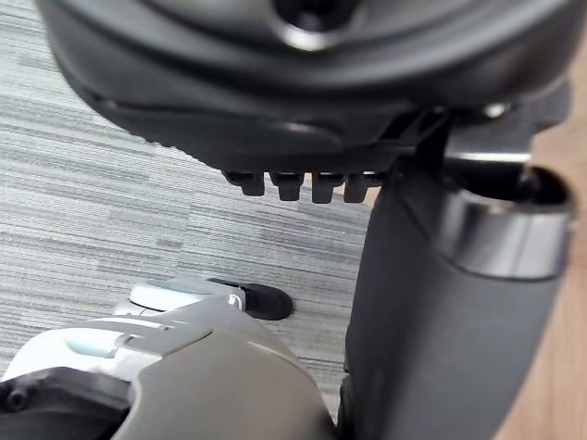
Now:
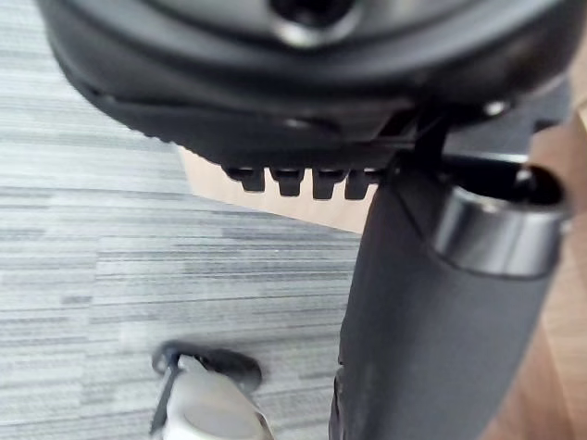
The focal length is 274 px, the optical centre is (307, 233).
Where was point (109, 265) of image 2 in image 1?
[199, 218]
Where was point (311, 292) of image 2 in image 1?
hidden
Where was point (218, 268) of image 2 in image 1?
[290, 239]
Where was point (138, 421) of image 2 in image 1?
hidden
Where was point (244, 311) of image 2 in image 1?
[306, 283]
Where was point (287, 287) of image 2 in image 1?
[348, 269]
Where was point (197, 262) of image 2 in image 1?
[272, 230]
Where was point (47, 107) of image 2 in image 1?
hidden
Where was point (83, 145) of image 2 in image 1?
hidden
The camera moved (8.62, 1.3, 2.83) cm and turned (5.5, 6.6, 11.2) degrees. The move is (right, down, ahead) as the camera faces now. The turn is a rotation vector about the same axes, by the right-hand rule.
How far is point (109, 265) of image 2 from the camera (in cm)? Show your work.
Same point in image 1: (199, 218)
Lens distortion: small
With the camera's turn undone = (199, 218) rotated by (-5.5, -6.6, -11.2) degrees = (162, 270)
Shift in x = 162 - 109 = 53 px
Pixels from centre = 162 - 307 = -145 px
Depth = (focal length × move right - pixels from centre × move ahead) / shift = (274 × 8.62 - (-145) × 2.83) / 53 = (2361.88 - (-410.35)) / 53 = 2772.23 / 53 = 52.3 cm
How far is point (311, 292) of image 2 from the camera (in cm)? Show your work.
Same point in image 1: hidden, so can't triangulate
Estimated depth ≈ 61.6 cm
